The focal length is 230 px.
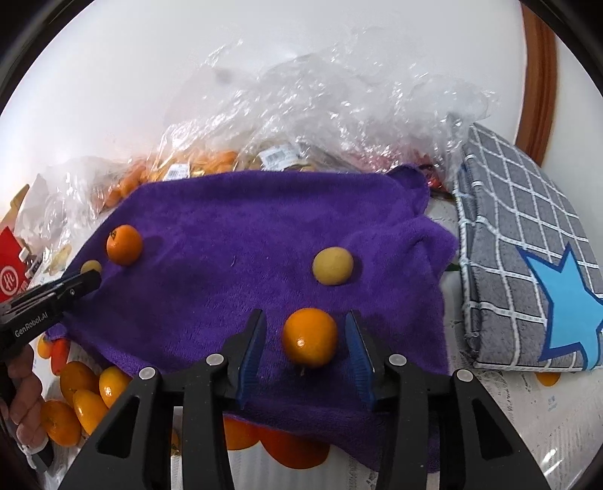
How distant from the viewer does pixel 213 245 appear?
0.20m

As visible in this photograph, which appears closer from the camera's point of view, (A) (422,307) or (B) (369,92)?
(A) (422,307)

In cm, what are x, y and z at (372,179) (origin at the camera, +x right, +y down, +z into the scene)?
(6.6, -7.5, 21.2)

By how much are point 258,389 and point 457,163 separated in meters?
0.27

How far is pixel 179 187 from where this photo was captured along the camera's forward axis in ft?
0.80

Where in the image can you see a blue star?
(573, 309)

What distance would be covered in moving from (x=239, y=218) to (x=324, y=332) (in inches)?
6.25

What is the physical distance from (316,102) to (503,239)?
27.0 cm

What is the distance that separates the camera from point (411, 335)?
0.11 metres

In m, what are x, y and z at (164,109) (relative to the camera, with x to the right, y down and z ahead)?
(-0.254, -0.267, 0.302)

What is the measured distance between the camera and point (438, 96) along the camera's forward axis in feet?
0.53

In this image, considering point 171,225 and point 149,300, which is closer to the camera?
point 149,300

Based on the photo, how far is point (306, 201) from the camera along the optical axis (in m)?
0.23

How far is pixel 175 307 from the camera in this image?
0.16 m

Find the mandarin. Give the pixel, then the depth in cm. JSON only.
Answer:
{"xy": [123, 244], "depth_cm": 17.4}

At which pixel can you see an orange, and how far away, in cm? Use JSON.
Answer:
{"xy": [310, 335], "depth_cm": 11.1}

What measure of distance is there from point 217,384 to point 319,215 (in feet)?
0.58

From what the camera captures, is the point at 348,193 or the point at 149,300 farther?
the point at 348,193

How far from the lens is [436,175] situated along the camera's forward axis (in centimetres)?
23.0

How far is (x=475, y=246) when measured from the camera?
0.501 ft
